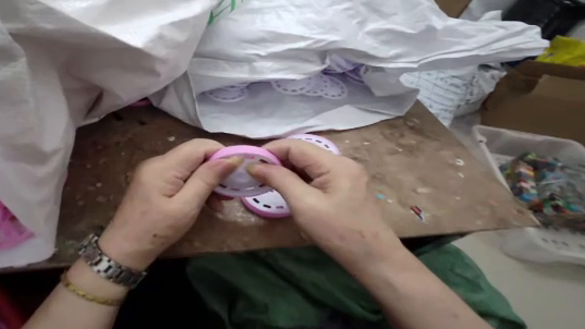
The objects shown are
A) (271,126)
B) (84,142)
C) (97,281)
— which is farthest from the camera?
(271,126)

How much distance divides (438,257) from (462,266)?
40 mm

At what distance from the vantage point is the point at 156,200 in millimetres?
227

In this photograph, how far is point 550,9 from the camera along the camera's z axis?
1.761 meters

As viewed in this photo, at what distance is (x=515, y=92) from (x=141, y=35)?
165.6cm

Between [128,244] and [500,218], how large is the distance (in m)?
0.361

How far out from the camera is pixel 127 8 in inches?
8.03

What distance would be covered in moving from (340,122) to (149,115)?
0.241m

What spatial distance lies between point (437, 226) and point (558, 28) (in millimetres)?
2084

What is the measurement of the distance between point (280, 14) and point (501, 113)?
1503 mm

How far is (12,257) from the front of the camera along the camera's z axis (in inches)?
10.12

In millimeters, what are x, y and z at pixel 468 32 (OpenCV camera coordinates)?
(190, -191, 385)

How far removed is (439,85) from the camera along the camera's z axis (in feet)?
3.718

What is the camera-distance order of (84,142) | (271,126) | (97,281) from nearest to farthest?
(97,281)
(84,142)
(271,126)

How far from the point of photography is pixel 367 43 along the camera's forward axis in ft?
1.258

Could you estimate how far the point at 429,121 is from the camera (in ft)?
1.661

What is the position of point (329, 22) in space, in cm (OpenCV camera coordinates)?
(4.2, -20.5, 35.7)

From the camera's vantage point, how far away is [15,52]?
13.5 centimetres

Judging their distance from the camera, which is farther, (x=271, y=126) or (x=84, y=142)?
(x=271, y=126)

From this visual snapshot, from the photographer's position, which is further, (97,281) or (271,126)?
(271,126)

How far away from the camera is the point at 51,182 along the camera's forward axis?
8.62 inches

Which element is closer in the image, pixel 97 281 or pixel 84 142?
pixel 97 281

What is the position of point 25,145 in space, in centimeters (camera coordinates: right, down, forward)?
(-15.1, -1.2, 17.3)
